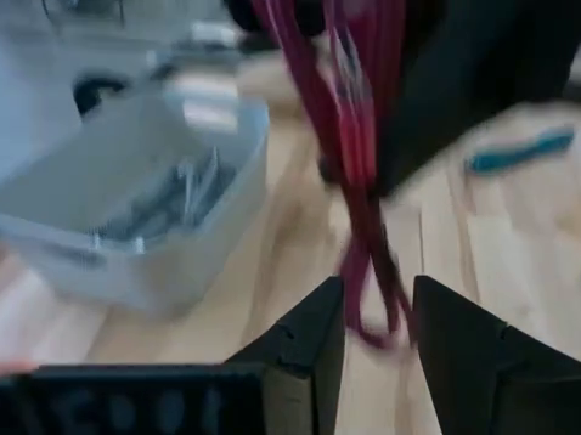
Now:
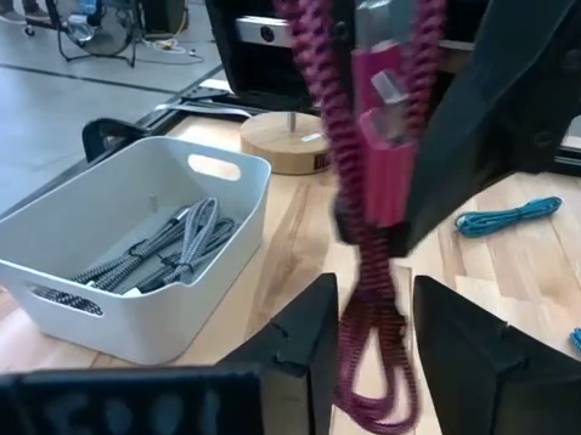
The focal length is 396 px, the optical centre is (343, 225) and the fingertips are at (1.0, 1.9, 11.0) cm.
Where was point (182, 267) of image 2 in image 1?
[187, 220]
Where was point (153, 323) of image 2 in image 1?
[163, 277]
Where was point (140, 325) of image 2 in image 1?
[149, 279]
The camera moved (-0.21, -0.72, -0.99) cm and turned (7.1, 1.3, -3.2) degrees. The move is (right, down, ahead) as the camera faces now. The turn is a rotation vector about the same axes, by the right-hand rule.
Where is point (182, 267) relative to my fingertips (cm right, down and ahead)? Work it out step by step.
In image 1: (187, 220)
Lens distortion: small
Without the rotation = (187, 220) rotated by (-7.1, -1.3, 3.2) degrees = (175, 260)
Shift in x = 175 - 182 = -7 px, too small to triangulate
Depth ≈ 33.4 cm
Right of the camera = (x - centre x) × depth / focal length = (182 - 343) × 33.4 / 396 = -13.6 cm
Down from the camera = (y - centre y) × depth / focal length = (267 - 225) × 33.4 / 396 = 3.5 cm
From the fingertips = (right, down, depth) - fingertips = (-13.6, 3.5, 33.4) - (1.0, 1.9, 11.0) = (-14.6, 1.6, 22.4) cm
If I closed now, would that point be between the fingertips? no
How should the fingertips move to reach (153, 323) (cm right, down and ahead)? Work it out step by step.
In image 1: (163, 277)
Lens distortion: small, but the point shifts too little to triangulate reliably
Depth ≈ 25.7 cm
Right of the camera ≈ -12.5 cm
Down from the camera ≈ 6.5 cm
From the fingertips = (right, down, depth) - fingertips = (-12.5, 6.5, 25.7) - (1.0, 1.9, 11.0) = (-13.5, 4.6, 14.7) cm
If I closed now, would that point be between the fingertips? no
